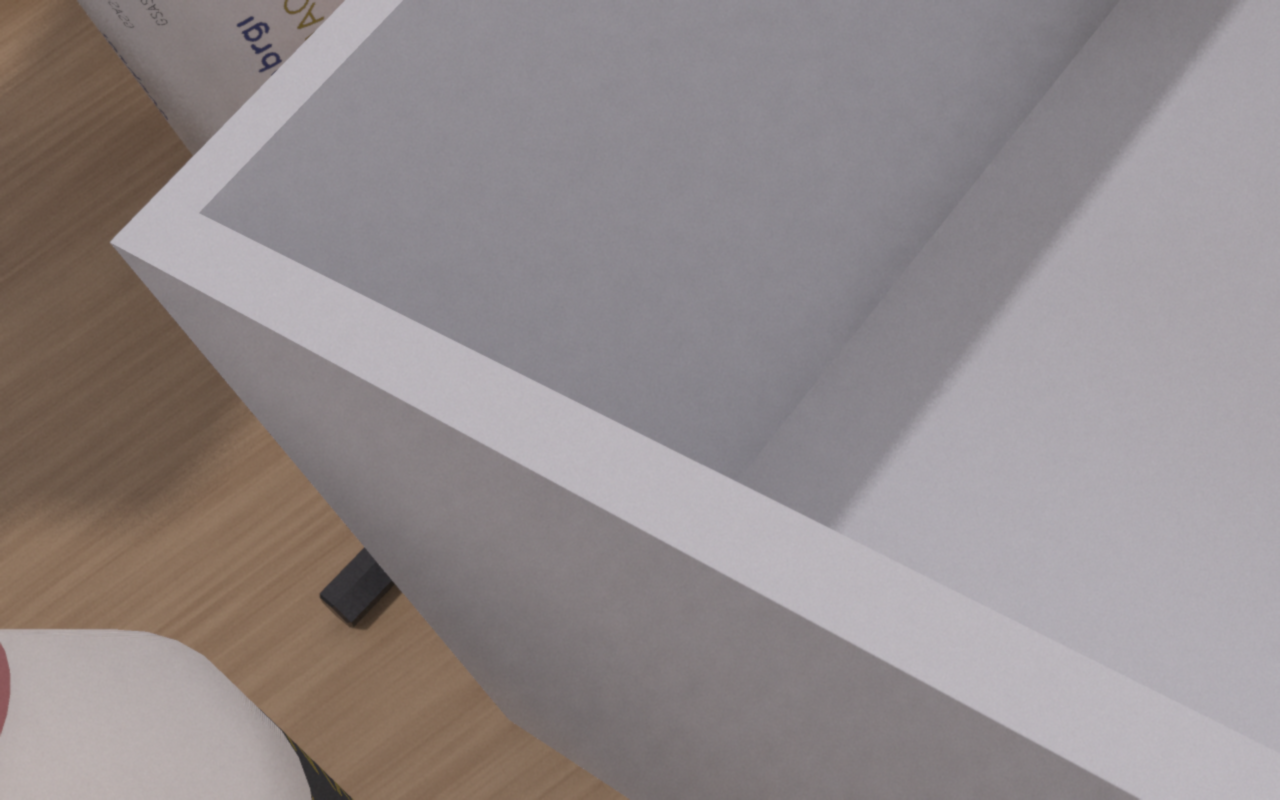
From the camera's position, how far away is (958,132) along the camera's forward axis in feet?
1.106

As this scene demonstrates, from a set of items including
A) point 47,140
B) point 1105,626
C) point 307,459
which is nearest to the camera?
point 307,459

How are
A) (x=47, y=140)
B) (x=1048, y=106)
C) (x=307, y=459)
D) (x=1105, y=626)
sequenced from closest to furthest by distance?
(x=307, y=459)
(x=1105, y=626)
(x=1048, y=106)
(x=47, y=140)

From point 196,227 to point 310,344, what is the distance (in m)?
0.028

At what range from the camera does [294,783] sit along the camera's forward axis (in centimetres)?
22.0

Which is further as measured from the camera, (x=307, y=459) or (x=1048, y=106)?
(x=1048, y=106)

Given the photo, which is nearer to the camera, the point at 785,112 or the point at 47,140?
the point at 785,112

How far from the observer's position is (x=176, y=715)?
209 millimetres

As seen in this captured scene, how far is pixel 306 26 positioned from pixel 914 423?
134mm

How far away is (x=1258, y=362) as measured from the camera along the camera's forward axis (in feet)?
0.999

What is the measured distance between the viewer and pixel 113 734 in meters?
0.201

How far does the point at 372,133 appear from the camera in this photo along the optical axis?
240 mm

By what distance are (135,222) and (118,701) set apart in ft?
0.189

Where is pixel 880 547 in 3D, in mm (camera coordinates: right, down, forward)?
(38, 23, 308)

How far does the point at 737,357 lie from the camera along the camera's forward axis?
313 millimetres

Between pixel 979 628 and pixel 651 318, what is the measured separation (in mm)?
141

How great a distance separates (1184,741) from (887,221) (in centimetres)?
19.3

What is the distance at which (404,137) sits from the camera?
244 millimetres

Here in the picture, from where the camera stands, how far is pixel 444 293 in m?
0.259

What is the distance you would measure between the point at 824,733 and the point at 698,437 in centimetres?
12.5

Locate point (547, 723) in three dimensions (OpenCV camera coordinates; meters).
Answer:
(-0.014, 0.049, 0.294)

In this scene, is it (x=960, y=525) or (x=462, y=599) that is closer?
(x=462, y=599)

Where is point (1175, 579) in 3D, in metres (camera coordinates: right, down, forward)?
(0.078, 0.026, 0.287)
